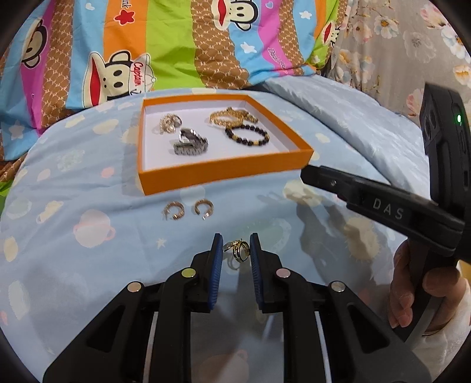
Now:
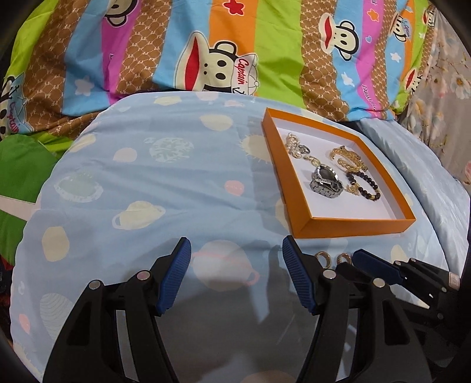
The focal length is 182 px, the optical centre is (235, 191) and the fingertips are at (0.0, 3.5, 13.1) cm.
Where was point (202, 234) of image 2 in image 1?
[79, 210]
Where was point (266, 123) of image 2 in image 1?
[141, 113]
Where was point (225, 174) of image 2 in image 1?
[103, 164]
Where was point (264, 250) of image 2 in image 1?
[121, 211]
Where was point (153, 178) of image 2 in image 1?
[58, 184]
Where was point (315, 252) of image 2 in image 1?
[166, 204]
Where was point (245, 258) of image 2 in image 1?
[106, 220]
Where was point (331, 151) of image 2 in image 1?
[210, 116]
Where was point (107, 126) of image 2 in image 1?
[32, 158]
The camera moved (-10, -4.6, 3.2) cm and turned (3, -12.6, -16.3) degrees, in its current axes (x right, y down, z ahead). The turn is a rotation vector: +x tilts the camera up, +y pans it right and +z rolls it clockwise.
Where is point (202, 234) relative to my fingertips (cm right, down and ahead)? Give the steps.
In image 1: (79, 210)
Lens distortion: too large to triangulate
Estimated depth ≈ 13.6 cm
Right of the camera = (x − centre x) × depth ÷ focal length = (202 − 235) × 13.6 ÷ 182 = -2.5 cm
Down from the camera = (y − centre y) × depth ÷ focal length = (234 − 191) × 13.6 ÷ 182 = 3.2 cm
Offset = (right, down, depth) − fingertips = (-2.5, 3.2, 13.6) − (0.0, 3.5, 13.1) = (-2.5, -0.3, 0.5) cm
Between the fingers? maybe
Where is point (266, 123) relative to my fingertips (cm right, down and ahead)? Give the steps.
In image 1: (141, 113)
Lens distortion: too large to triangulate
Estimated depth ≈ 25.6 cm
Right of the camera ≈ 4.6 cm
Down from the camera ≈ -10.2 cm
Offset = (right, down, depth) − fingertips = (4.6, -10.2, 25.6) − (0.0, 3.5, 13.1) = (4.6, -13.7, 12.5) cm
Between the fingers? no
